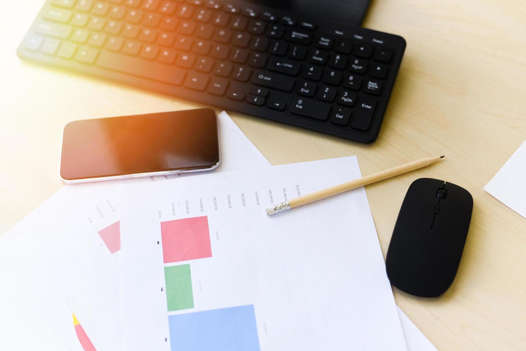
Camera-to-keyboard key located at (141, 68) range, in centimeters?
71.4 centimeters
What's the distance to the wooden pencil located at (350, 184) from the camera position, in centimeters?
64.7 centimeters
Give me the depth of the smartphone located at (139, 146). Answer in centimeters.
67.6 centimeters
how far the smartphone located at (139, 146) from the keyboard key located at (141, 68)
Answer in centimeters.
8.8 centimeters
